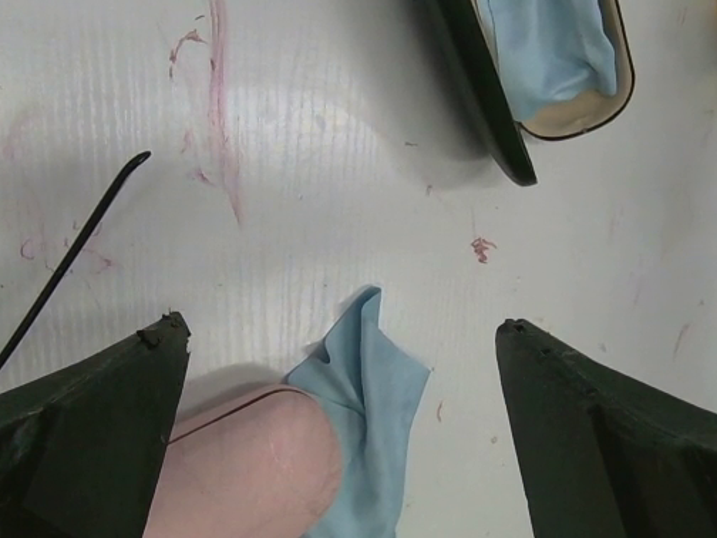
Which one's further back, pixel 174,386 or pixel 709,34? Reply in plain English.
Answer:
Between pixel 174,386 and pixel 709,34, the more distant from the lens is pixel 709,34.
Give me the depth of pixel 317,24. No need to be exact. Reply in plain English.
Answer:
Seen from the camera, pixel 317,24 lies at a depth of 23 cm.
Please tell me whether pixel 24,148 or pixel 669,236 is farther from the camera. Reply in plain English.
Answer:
Comparing pixel 669,236 and pixel 24,148, the more distant object is pixel 669,236.
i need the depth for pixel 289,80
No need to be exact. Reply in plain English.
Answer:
Judging by eye, pixel 289,80 is 23 cm from the camera.
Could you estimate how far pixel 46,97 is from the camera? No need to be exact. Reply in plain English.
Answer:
The distance from the camera to pixel 46,97 is 19 cm.
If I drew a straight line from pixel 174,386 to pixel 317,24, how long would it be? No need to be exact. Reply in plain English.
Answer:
Pixel 174,386 and pixel 317,24 are 16 cm apart.
